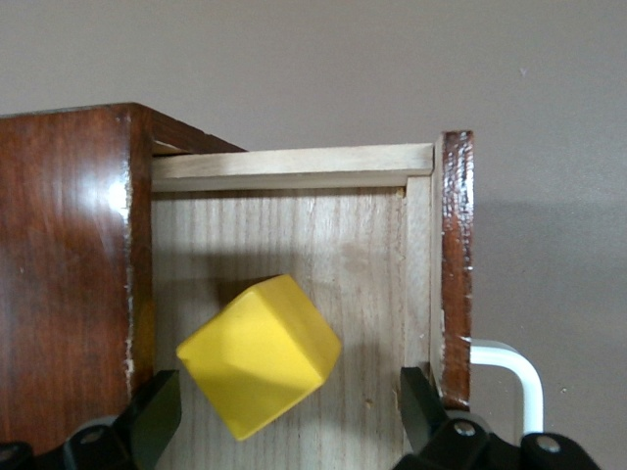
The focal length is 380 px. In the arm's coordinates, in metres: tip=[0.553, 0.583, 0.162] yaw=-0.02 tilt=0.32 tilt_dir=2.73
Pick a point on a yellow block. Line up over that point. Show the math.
Yellow block: pixel (268, 350)
Spot straight below the gripper: (291, 374)
Gap right in the image ≈ -0.004 m
Gap up in the image ≈ 0.015 m
Image right, in the arm's axes = (cos(yaw), sin(yaw)) = (cos(-0.02), sin(-0.02)) = (1.000, -0.020)
Image up, in the arm's axes = (-sin(yaw), cos(yaw)) = (0.020, 1.000)
Move = gap right · image right + gap up · image up = -0.004 · (1.000, -0.020) + 0.015 · (0.020, 1.000) = (-0.004, 0.015) m
Goal = tip + move = (0.553, 0.583) + (-0.004, 0.015) = (0.549, 0.598) m
Length of the move = √((-0.004)² + 0.015²) = 0.016 m
Lined up before the move (within 0.02 m)? 0.016 < 0.02, so yes
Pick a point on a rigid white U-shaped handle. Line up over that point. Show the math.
Rigid white U-shaped handle: pixel (486, 352)
Spot straight below the gripper: (291, 374)
Gap right in the image ≈ 0.080 m
Gap up in the image ≈ 0.012 m
Image right, in the arm's axes = (cos(yaw), sin(yaw)) = (cos(-0.02), sin(-0.02)) = (1.000, -0.020)
Image up, in the arm's axes = (-sin(yaw), cos(yaw)) = (0.020, 1.000)
Move = gap right · image right + gap up · image up = 0.080 · (1.000, -0.020) + 0.012 · (0.020, 1.000) = (0.080, 0.010) m
Goal = tip + move = (0.553, 0.583) + (0.080, 0.010) = (0.633, 0.593) m
Length of the move = √(0.080² + 0.010²) = 0.081 m
Lined up before the move (within 0.02 m)? 0.081 ≥ 0.02, so no
